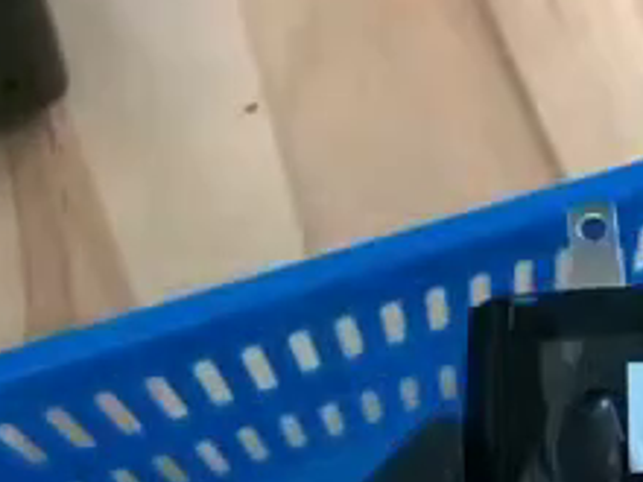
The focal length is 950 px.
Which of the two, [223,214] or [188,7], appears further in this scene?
[188,7]

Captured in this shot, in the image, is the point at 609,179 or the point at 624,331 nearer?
the point at 624,331

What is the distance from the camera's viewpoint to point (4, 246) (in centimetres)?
20.8

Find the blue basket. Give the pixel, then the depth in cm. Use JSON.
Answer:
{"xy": [188, 451], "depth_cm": 16.1}

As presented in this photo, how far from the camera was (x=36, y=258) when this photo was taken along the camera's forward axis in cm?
20.6

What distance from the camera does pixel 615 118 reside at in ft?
0.668

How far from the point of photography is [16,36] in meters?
0.198

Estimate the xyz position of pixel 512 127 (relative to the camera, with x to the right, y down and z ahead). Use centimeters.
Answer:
(4.2, -2.5, 20.6)

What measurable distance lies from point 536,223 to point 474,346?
38 millimetres

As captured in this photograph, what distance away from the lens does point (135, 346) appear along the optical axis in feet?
0.441

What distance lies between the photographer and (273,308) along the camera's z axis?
136mm

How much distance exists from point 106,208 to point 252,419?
0.068 metres

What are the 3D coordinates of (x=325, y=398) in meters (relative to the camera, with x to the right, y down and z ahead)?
(0.001, 0.026, 0.160)

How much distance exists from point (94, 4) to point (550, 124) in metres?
0.105

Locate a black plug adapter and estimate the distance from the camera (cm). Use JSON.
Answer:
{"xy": [597, 480], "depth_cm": 8.8}

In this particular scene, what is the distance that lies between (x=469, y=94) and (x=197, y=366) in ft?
0.320

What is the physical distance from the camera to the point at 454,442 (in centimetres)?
9.7

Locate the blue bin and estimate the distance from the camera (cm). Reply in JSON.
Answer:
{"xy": [42, 480], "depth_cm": 15.5}

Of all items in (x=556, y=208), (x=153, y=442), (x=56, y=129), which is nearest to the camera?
(x=556, y=208)

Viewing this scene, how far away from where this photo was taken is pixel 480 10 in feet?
0.722
